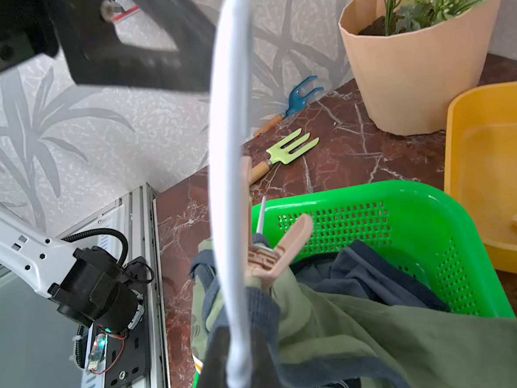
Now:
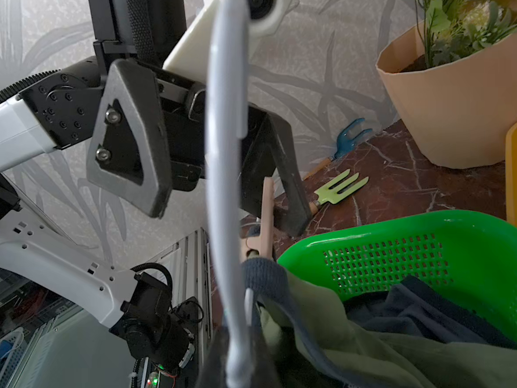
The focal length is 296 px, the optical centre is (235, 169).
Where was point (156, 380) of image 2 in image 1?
[103, 342]
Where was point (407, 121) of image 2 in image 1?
[361, 85]
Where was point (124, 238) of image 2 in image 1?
[58, 194]
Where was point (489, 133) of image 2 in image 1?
[433, 104]
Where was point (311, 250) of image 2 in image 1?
[267, 215]
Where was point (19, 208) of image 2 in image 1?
moved
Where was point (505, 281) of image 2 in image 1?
[438, 246]
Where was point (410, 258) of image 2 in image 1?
[357, 223]
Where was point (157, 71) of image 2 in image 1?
moved
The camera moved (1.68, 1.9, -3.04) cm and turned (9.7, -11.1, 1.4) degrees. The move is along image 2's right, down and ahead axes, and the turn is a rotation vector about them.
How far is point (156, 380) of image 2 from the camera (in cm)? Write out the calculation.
Same point in image 1: (103, 342)
Lens distortion: small, but non-square pixels can throw off triangulation
Depth ≈ 46.9 cm
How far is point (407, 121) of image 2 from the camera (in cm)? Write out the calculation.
Same point in image 1: (361, 85)
Lens distortion: small, but non-square pixels can throw off triangulation
Depth ≈ 47.4 cm
